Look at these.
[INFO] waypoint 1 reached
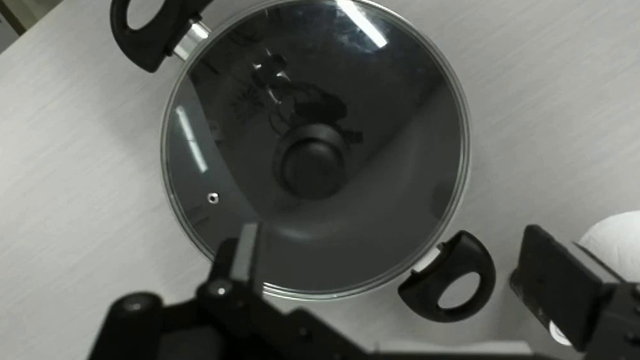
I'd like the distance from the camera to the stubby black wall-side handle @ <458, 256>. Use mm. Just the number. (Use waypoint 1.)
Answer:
397
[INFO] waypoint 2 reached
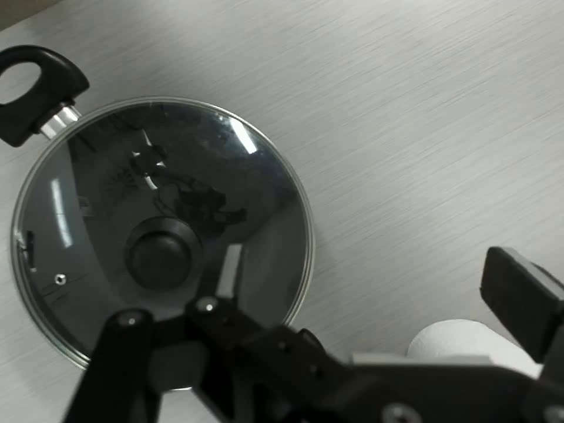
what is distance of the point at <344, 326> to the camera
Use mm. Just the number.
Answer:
506
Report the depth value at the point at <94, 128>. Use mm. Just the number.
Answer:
349
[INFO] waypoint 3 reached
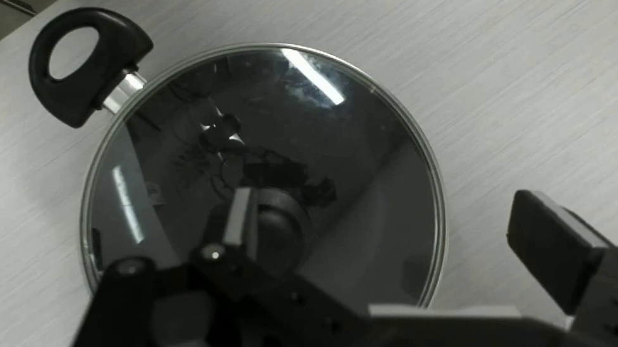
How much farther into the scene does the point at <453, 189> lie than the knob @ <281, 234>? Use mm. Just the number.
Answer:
165
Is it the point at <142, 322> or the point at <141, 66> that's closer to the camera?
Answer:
point at <142, 322>
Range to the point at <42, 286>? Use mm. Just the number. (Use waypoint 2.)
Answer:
374
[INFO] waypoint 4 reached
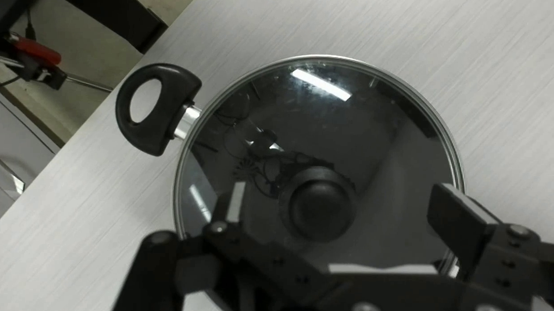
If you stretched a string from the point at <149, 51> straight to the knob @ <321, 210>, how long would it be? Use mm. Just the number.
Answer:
298
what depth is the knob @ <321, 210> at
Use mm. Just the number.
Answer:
233
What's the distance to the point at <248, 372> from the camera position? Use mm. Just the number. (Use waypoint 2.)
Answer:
93
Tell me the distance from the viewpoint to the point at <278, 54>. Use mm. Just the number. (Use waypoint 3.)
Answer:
301
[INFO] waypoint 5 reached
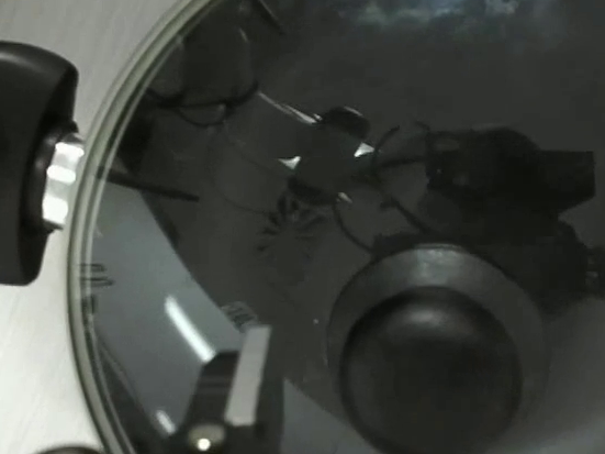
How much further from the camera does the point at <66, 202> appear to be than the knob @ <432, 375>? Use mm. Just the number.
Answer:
79
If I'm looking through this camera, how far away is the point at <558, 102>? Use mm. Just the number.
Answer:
232
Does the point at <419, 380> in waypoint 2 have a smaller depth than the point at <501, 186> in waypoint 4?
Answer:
Yes.
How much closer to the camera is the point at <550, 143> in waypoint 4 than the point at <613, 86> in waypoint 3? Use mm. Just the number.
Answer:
57
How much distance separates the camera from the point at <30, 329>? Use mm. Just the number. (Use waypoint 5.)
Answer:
410
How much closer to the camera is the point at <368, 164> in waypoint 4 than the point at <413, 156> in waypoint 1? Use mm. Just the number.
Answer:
107
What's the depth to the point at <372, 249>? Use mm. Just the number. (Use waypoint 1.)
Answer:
413
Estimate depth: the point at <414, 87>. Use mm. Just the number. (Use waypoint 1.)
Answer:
377
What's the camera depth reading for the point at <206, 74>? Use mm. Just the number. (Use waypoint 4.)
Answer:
393
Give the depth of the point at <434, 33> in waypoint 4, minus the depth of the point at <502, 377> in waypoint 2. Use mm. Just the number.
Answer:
286
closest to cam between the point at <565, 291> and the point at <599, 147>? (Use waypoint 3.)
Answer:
point at <565, 291>
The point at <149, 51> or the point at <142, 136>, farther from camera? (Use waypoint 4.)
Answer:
point at <149, 51>
